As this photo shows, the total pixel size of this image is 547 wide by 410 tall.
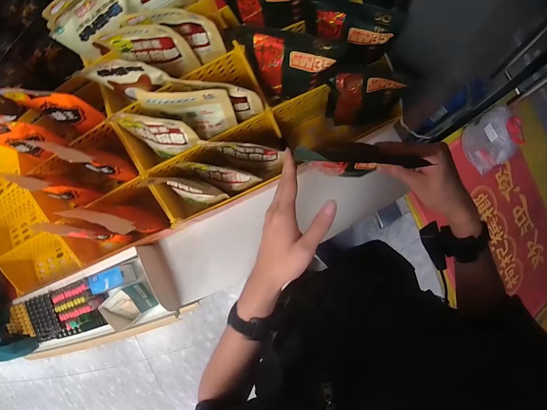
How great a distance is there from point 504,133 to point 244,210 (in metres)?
1.344

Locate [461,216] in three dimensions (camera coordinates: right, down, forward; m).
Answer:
(0.238, 0.020, 0.336)

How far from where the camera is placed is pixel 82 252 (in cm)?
63.8

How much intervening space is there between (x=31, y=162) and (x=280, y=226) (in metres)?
0.507

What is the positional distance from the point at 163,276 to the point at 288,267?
1.396 ft

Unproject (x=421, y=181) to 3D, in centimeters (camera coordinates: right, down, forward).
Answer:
(18.6, -2.5, 35.3)

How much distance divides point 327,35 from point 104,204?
1.692 ft

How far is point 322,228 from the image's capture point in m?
0.332

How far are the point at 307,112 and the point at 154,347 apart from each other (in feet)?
4.817

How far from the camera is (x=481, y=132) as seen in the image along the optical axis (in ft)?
4.208

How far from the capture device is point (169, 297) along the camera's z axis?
650mm

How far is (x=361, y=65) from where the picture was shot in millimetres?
480

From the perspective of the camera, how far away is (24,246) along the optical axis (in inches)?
22.09

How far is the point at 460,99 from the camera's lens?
2.598 ft

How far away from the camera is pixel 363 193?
26.49 inches

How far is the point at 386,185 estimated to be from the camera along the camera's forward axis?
2.194 ft

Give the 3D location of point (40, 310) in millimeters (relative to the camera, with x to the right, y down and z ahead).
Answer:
(-546, 275, 558)
